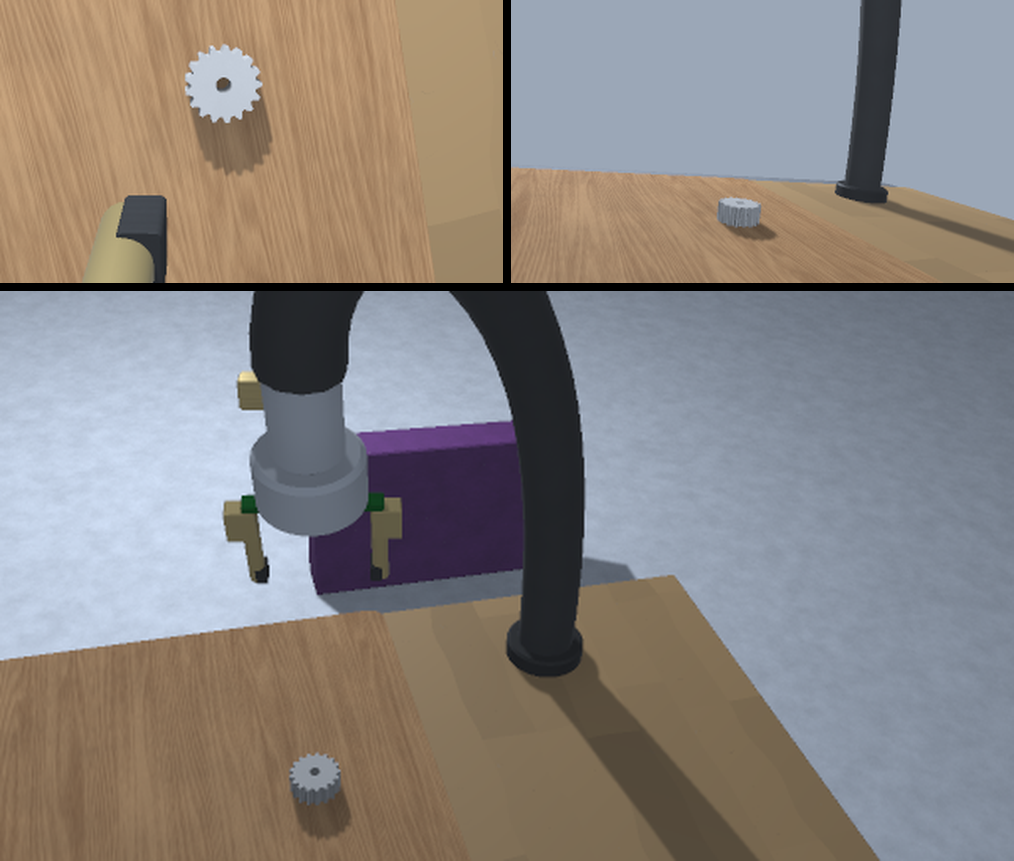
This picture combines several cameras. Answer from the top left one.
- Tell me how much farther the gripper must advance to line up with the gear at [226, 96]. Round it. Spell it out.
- twenty-four centimetres
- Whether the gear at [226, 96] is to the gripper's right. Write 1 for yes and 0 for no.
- 0
